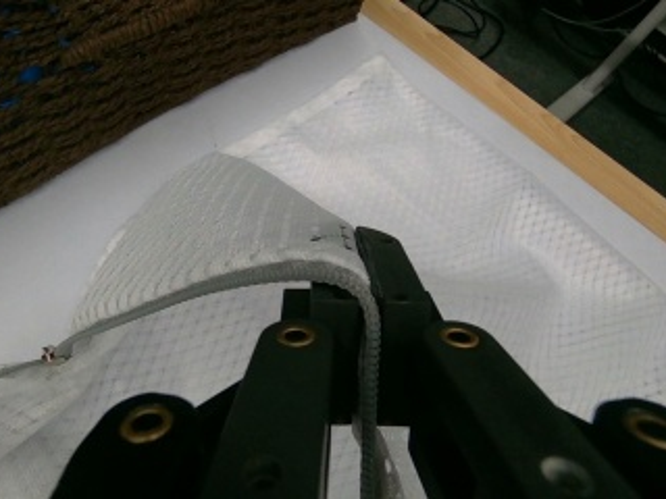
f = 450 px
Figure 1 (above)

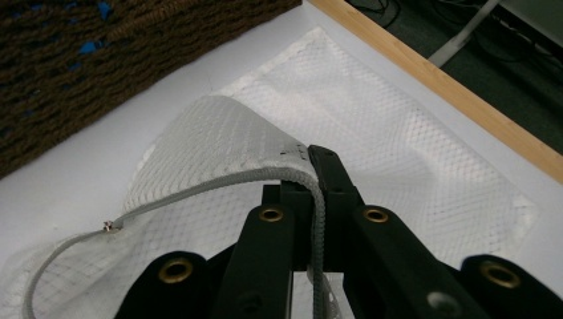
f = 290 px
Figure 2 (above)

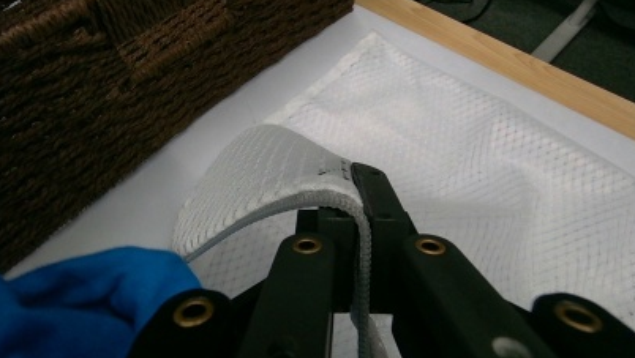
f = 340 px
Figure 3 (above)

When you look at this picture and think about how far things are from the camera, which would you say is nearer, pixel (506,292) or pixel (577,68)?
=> pixel (506,292)
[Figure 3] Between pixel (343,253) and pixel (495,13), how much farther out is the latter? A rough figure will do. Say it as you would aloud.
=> one hundred thirty-three centimetres
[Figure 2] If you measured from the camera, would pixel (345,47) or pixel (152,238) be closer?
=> pixel (152,238)
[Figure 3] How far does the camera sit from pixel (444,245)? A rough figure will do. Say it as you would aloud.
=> seven centimetres
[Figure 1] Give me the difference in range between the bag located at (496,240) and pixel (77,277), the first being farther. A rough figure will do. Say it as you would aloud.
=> six centimetres
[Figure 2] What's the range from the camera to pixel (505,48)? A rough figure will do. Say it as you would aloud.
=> one hundred fifty-five centimetres
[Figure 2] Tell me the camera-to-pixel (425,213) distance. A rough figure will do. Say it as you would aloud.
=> twenty-four centimetres
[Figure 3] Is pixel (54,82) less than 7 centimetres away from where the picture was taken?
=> no
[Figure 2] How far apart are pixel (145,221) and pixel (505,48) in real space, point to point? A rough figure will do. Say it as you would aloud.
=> one hundred ninety-eight centimetres
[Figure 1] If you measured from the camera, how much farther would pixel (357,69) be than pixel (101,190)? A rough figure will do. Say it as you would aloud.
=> eight centimetres
